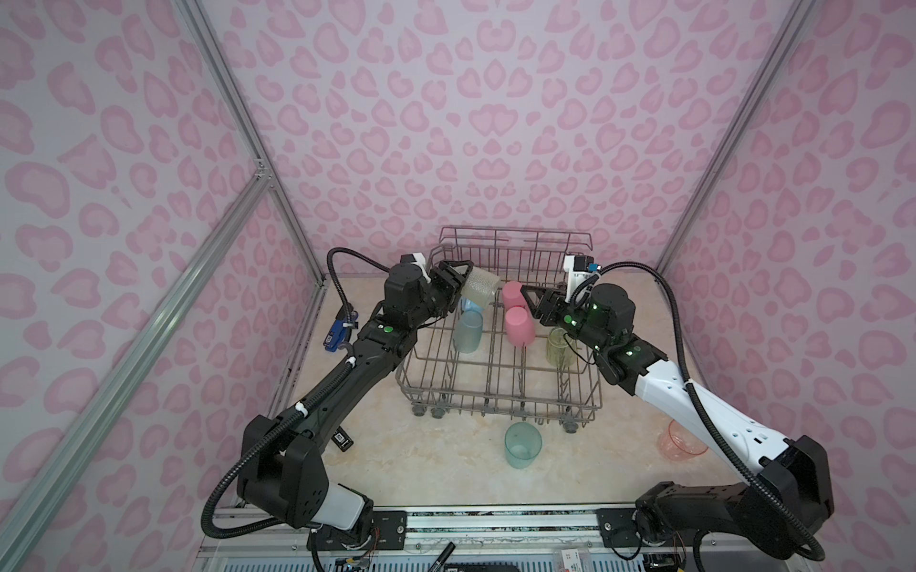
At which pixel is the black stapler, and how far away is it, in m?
(342, 438), 0.843 m
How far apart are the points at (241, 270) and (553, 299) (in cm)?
75.5
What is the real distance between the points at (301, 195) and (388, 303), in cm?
62.9
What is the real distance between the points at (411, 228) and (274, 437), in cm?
81.6
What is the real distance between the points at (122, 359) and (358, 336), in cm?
36.9
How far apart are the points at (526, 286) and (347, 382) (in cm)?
39.2
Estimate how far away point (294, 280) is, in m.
1.130
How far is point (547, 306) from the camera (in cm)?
66.3
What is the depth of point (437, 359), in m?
0.986
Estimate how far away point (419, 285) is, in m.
0.604
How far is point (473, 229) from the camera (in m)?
1.128
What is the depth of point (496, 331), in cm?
103.8
